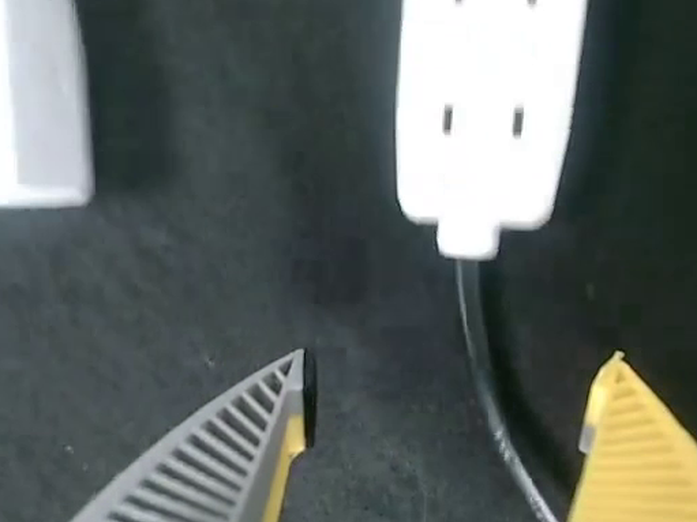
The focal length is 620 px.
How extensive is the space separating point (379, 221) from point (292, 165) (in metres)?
0.02

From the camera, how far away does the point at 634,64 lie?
0.12m

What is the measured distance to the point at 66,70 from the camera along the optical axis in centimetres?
13.1

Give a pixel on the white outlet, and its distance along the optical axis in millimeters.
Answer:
[494,93], 111 millimeters

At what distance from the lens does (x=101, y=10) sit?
137 millimetres

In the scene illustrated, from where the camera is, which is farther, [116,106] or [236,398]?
[116,106]

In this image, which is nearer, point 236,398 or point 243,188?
point 236,398

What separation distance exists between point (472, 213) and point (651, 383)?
0.06 meters

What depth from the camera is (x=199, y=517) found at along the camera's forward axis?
3.27 inches

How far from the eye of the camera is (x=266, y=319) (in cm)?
14.1

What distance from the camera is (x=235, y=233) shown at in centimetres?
13.9

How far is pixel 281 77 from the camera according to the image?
13.3 cm

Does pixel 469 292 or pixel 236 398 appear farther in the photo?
pixel 469 292

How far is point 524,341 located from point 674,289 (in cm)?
3.1

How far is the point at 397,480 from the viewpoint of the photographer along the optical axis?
143 millimetres

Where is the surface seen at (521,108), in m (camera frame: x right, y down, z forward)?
(0.031, -0.027, 0.111)

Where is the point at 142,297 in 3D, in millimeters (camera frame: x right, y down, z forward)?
(-48, 9, 145)

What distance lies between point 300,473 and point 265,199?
6.5 centimetres
